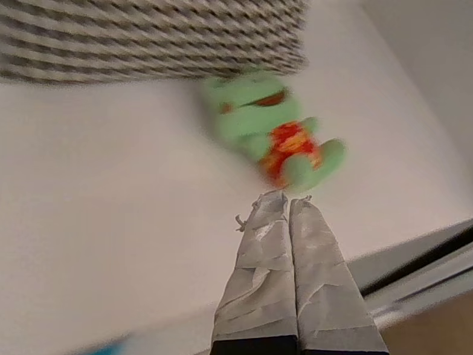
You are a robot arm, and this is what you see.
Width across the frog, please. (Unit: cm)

9.8

